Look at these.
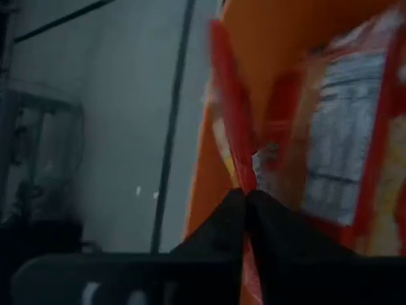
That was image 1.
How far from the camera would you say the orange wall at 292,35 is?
0.22 metres
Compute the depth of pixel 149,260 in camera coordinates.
0.04 metres
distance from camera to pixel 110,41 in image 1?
2.01 metres
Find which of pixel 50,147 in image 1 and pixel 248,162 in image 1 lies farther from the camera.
pixel 50,147 in image 1
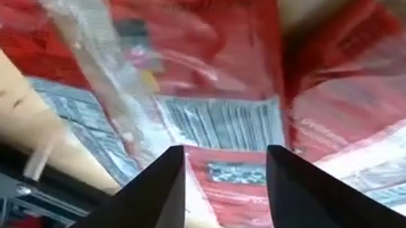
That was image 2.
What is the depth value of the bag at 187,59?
0.11 metres
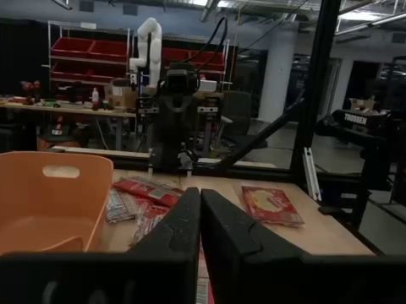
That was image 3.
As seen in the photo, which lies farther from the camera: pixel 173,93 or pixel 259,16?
pixel 259,16
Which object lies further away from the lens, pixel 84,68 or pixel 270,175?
pixel 84,68
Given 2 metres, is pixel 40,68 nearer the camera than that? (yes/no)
no
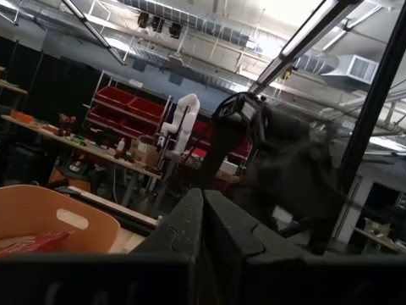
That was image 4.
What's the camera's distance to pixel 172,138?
2.92 metres
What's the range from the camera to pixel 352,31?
3.20 metres
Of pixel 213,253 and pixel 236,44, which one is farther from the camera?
pixel 236,44
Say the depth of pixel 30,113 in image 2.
0.19 metres
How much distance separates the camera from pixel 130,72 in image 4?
4.88 metres
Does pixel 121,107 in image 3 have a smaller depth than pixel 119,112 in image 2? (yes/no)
no
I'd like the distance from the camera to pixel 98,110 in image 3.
2.64 metres
